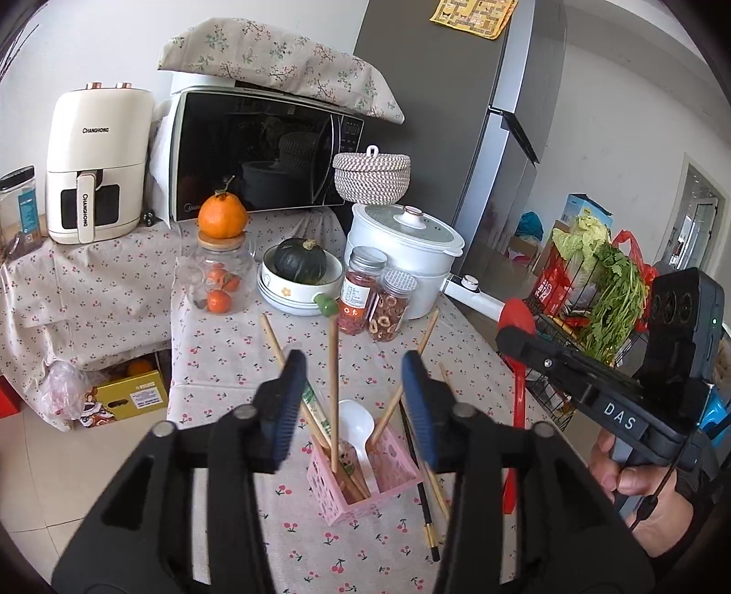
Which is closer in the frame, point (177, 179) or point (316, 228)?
point (177, 179)

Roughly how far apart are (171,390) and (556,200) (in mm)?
3041

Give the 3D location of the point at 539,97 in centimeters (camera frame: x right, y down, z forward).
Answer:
(63.9, -65.1, 63.1)

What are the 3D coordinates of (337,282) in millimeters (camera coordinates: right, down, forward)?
(-26, -9, 481)

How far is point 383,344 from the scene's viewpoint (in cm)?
48.7

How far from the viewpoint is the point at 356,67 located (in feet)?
1.596

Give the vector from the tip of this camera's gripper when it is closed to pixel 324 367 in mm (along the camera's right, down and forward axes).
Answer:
(-43, 85, 280)

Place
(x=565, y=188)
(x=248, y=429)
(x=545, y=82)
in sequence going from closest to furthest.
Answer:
(x=248, y=429) < (x=545, y=82) < (x=565, y=188)

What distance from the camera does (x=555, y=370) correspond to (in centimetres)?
12.3

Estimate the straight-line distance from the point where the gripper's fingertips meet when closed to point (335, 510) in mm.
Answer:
171

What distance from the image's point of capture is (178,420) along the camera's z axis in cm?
26.2

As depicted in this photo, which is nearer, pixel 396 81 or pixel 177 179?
pixel 177 179

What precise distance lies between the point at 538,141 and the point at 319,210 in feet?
3.111

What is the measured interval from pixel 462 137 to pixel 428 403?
0.748m

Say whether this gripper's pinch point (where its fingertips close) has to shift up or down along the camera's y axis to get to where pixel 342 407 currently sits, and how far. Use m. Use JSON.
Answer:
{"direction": "down", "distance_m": 0.061}

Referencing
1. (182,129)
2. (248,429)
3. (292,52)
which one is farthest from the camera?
(292,52)

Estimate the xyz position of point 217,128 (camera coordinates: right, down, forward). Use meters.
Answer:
(-0.236, -0.277, 0.391)

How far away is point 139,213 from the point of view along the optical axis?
432 mm

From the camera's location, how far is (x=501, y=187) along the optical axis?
69.8 cm

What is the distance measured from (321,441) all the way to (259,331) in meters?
0.267

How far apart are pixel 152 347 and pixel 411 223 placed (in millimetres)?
616

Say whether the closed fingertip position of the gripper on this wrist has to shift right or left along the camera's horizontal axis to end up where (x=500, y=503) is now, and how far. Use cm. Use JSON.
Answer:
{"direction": "right", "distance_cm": 3.4}

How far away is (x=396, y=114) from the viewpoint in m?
0.594

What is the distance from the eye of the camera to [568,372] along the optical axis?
11.1 centimetres

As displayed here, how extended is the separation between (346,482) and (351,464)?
0.84 inches

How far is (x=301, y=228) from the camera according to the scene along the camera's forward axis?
714 mm

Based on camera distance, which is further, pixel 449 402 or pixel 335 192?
pixel 335 192
